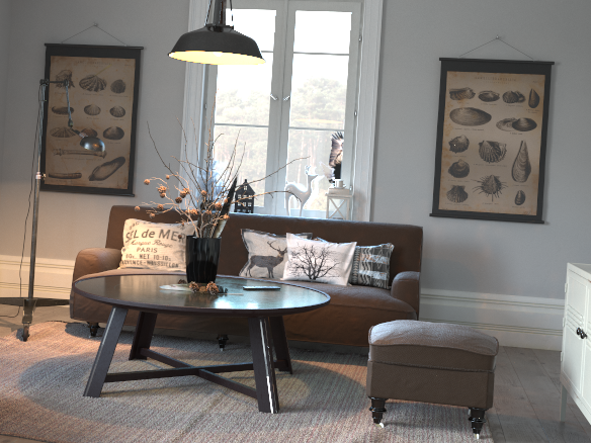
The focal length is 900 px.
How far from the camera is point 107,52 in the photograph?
672 cm

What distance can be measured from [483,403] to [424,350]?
327 millimetres

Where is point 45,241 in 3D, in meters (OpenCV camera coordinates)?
(-1.93, 0.15, 6.89)

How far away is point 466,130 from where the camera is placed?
6.36 m

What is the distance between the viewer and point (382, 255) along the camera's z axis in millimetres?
5751

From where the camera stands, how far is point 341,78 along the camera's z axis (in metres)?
6.56

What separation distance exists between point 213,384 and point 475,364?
54.9 inches

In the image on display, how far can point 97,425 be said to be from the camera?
3718 millimetres

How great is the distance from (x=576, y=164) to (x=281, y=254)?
2.21 m

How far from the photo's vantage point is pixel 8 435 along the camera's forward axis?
3540 mm

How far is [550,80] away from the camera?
627 cm

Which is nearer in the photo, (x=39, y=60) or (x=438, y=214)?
(x=438, y=214)

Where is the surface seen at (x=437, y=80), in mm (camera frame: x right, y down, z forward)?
(1018, -1012, 6419)

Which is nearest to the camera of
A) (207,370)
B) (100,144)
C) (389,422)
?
(389,422)

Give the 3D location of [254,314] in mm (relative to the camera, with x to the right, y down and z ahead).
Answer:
(-183, 411, 4018)

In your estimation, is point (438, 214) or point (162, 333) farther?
point (438, 214)

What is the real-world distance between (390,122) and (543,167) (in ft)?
3.66

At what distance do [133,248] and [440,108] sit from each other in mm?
2370

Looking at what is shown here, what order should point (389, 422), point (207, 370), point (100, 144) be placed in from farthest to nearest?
1. point (100, 144)
2. point (207, 370)
3. point (389, 422)

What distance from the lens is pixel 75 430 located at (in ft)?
11.9

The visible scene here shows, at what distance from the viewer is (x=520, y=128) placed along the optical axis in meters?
6.31

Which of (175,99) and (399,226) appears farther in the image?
(175,99)

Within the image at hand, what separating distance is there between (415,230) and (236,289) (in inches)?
66.3
